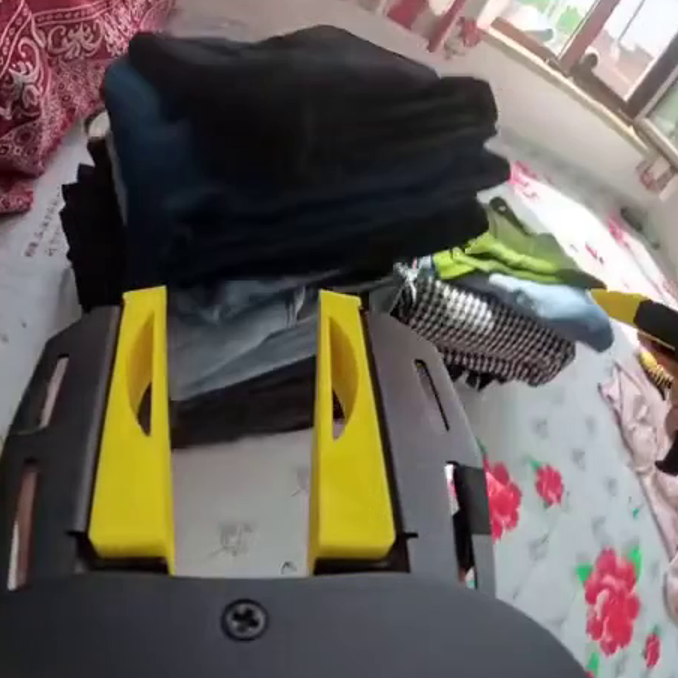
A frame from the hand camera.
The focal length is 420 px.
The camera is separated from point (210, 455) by 18.4in.
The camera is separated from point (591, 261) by 54.2in.
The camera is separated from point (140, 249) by 11.7in.
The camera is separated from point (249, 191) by 11.8in.
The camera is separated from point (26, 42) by 13.7in.
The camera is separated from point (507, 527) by 24.5in.
